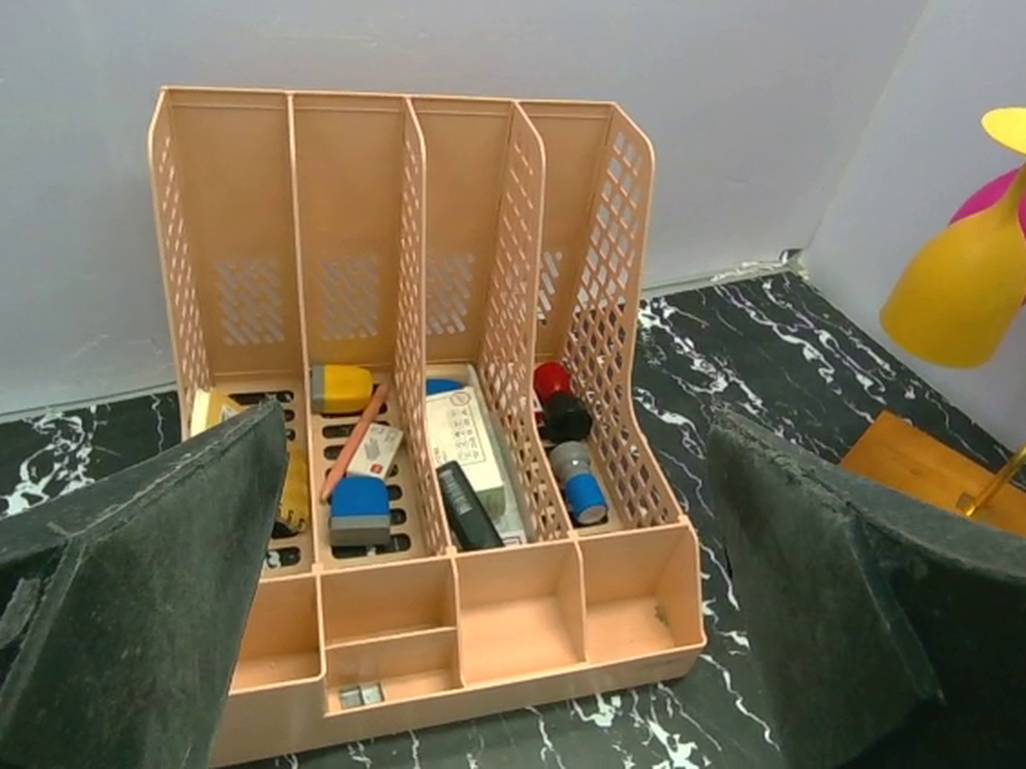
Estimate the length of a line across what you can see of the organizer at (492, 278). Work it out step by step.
Physical size ≈ 41.2 cm
Edge pixels: (396, 96), (462, 718)
Size in pixels = sqrt((462 - 396)^2 + (718 - 96)^2) = 625 px
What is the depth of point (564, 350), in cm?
66.8
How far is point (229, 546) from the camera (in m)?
0.12
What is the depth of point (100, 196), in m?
0.54
